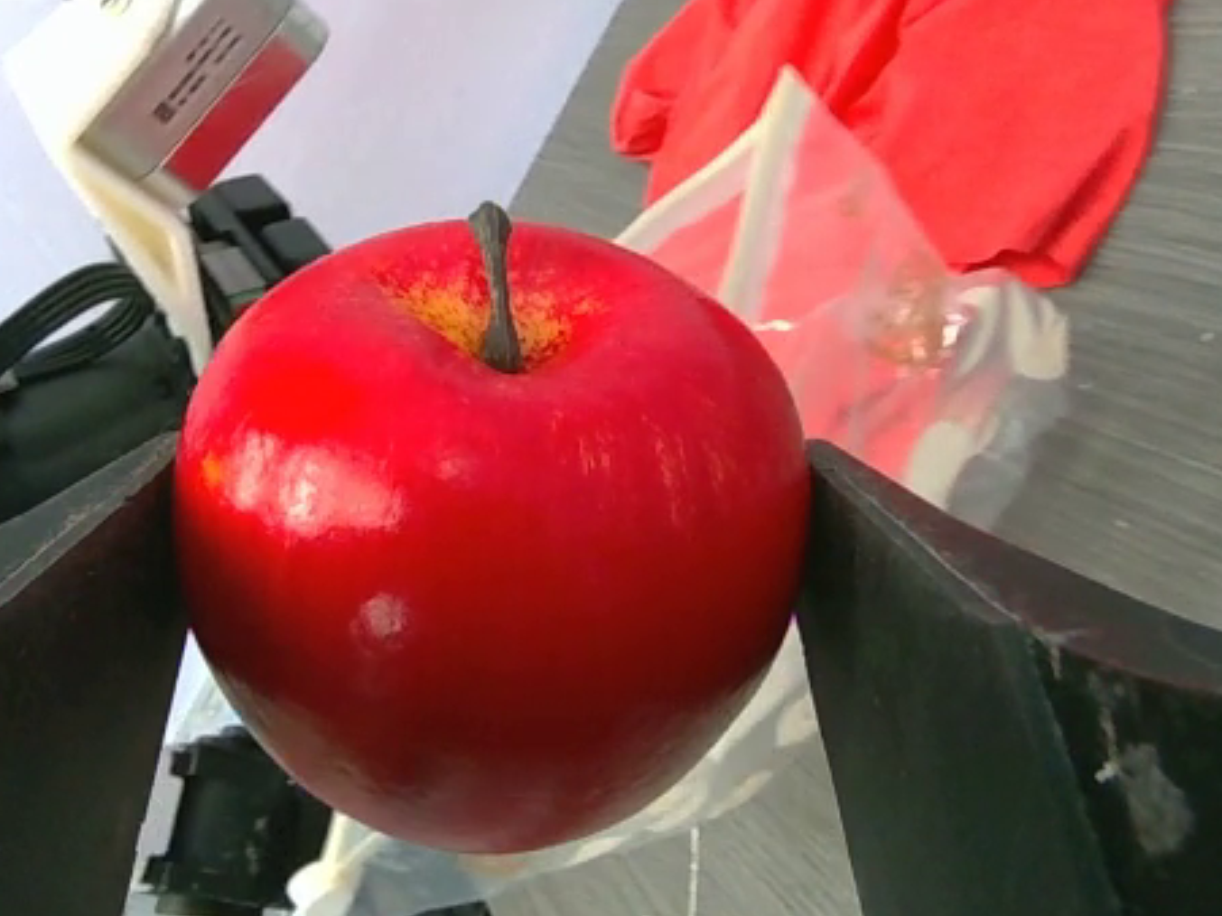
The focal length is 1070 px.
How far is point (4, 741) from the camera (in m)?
0.088
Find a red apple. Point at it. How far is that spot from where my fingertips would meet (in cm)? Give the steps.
Where the fingertips would meet: pixel (492, 460), depth ≈ 14.9 cm
Red apple: pixel (489, 575), depth ≈ 9.9 cm
Forward = object depth - fingertip depth = 9.9 - 14.9 = -5.0 cm
Right of the fingertips ≈ 0.0 cm
Down from the fingertips ≈ 0.5 cm
Straight-line distance = sqrt(forward^2 + right^2 + down^2) = sqrt((-5.0)^2 + 0.0^2 + 0.5^2) = 5.0 cm
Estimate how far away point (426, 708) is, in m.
0.102
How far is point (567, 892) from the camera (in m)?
0.483
